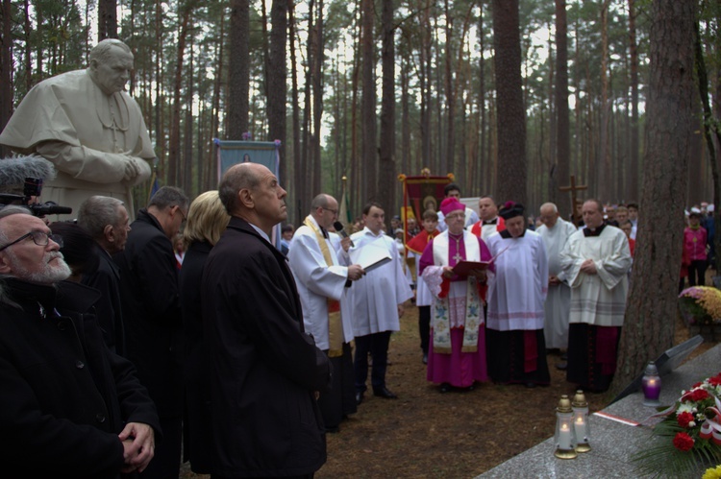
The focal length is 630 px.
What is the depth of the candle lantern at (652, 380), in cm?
482.4
